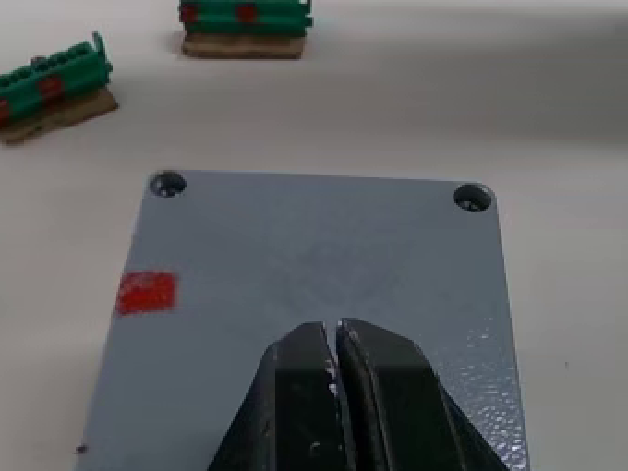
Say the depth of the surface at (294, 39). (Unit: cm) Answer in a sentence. The surface at (294, 39) has a depth from the camera of 27.8 centimeters.
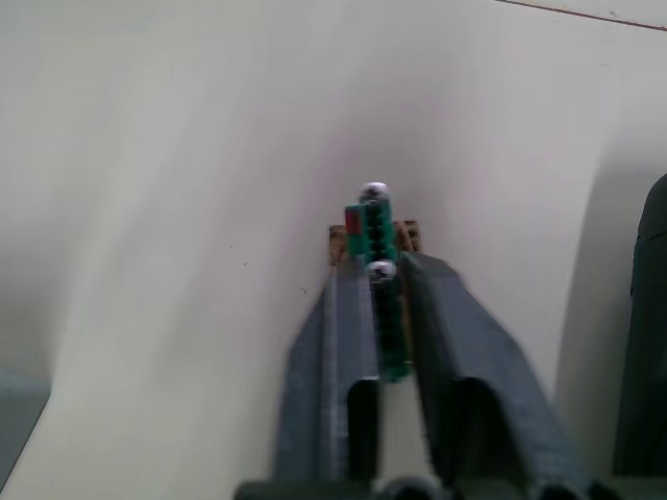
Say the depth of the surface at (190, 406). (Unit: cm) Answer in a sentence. The surface at (190, 406) has a depth from the camera of 10.3 centimeters.
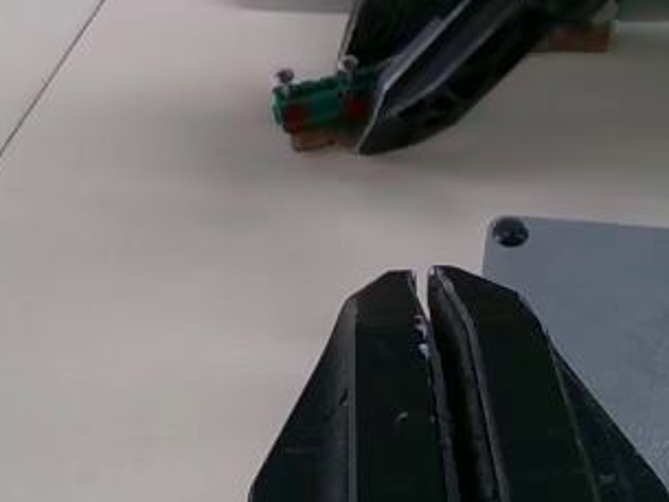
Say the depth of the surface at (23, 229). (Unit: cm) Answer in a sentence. The surface at (23, 229) has a depth from the camera of 28.5 centimeters.
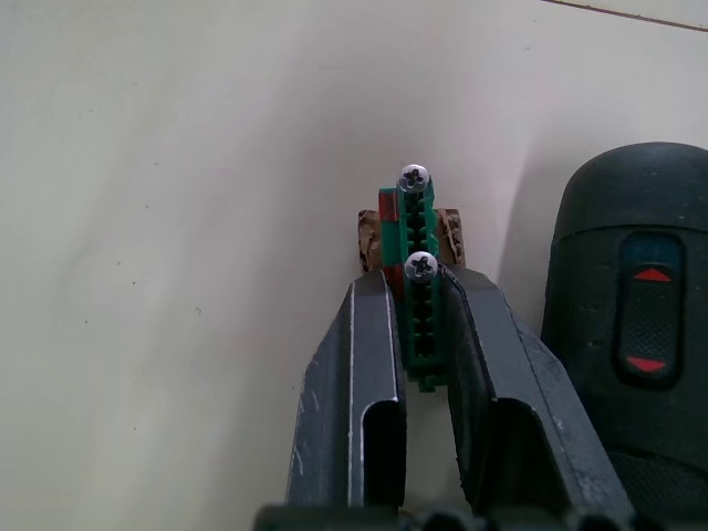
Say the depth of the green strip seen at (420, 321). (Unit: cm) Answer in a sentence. The green strip seen at (420, 321) has a depth from the camera of 9.1 centimeters.
